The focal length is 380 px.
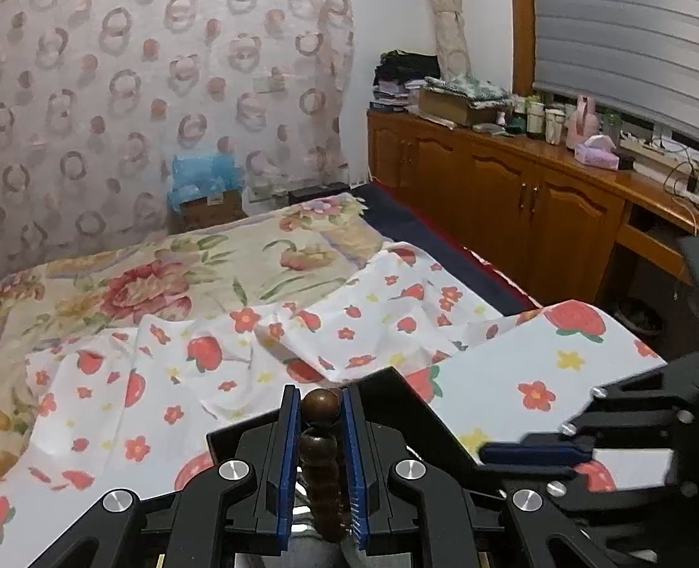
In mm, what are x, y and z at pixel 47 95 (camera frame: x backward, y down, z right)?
(-1178, -909, -1371)

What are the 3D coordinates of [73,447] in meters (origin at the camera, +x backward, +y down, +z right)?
(-0.461, 0.268, -0.451)

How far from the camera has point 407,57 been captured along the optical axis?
5.894 ft

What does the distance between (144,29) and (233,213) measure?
1.054 m

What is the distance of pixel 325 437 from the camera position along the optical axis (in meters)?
0.111

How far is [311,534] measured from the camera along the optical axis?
19.4 cm

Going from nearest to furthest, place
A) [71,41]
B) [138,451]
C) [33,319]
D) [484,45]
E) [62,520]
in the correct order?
[62,520]
[138,451]
[33,319]
[71,41]
[484,45]

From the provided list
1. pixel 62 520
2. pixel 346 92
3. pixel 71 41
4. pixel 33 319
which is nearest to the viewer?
pixel 62 520

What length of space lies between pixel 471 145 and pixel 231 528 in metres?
1.690

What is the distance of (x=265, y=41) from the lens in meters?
1.608

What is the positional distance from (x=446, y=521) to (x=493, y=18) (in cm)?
218.7

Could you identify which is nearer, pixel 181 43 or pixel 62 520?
pixel 62 520

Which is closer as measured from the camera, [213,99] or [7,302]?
[7,302]

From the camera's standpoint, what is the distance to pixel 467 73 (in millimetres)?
1777

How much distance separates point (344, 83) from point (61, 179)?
1.573 metres

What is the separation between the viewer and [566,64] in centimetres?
136.9

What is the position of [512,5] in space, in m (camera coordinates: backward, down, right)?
(-1.392, -1.392, 0.838)

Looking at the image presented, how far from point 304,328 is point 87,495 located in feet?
1.654

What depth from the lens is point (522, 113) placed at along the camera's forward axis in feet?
5.076

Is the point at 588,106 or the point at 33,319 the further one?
the point at 588,106

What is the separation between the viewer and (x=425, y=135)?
176.1 centimetres

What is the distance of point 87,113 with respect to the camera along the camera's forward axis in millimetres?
1342

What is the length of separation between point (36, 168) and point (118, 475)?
6.063ft
